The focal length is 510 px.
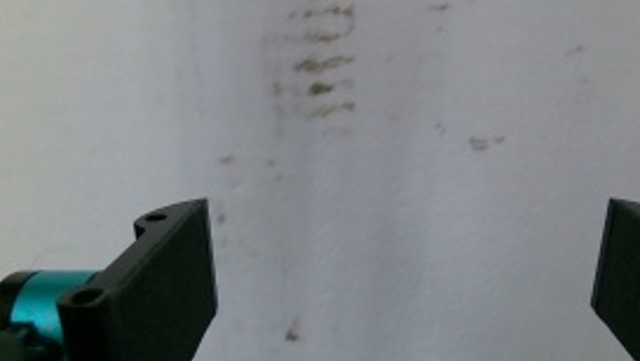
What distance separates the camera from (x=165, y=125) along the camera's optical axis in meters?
0.269

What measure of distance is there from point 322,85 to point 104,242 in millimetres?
150

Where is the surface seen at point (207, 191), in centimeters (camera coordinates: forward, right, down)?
(27.2, -5.8, 0.6)

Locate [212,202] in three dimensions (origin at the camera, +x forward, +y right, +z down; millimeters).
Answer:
(272, -56, 12)

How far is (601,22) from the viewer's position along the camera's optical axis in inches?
8.77

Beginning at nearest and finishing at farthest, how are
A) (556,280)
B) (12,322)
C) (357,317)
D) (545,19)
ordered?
(12,322) → (545,19) → (556,280) → (357,317)

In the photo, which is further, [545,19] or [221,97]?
[221,97]

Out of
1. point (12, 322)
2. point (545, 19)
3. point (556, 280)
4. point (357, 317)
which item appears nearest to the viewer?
point (12, 322)

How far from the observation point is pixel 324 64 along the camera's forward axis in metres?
0.248

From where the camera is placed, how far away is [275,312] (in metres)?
0.278

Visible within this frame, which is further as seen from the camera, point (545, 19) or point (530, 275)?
point (530, 275)

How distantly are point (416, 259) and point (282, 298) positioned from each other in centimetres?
7.6

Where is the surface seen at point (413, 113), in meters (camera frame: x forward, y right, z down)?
(0.245, 0.046, -0.032)

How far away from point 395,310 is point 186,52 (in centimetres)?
16.9

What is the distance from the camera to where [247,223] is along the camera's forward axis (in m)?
0.271

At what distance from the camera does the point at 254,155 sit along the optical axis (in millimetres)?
263

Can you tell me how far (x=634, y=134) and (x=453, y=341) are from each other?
0.136m

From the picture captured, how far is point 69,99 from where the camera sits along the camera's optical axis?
0.276 m

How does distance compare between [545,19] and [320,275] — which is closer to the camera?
[545,19]

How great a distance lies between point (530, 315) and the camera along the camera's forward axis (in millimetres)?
253

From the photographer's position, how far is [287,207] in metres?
0.265

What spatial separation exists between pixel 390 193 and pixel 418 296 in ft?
0.189

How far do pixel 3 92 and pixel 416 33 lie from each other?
0.708ft
